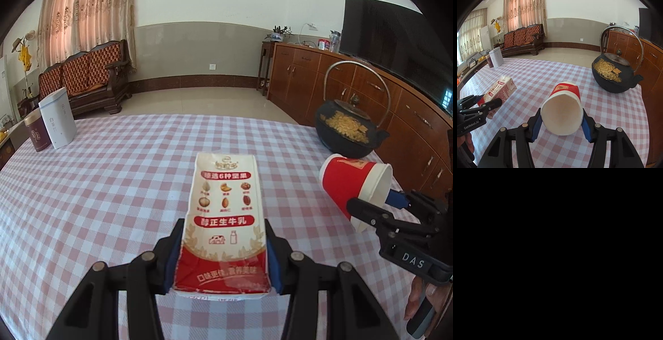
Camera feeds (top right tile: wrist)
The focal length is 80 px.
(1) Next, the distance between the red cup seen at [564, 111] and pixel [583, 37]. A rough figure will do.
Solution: 2.44 metres
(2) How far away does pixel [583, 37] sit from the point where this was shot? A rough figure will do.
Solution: 1.88 metres
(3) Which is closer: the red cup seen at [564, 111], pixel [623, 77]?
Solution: the red cup seen at [564, 111]
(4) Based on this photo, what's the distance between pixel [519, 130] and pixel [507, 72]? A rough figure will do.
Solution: 0.36 metres
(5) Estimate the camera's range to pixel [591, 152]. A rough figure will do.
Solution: 0.10 metres
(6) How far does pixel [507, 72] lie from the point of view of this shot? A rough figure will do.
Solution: 0.32 metres
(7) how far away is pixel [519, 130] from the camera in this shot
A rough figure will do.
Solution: 0.06 metres
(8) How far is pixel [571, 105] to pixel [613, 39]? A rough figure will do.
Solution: 1.86 metres
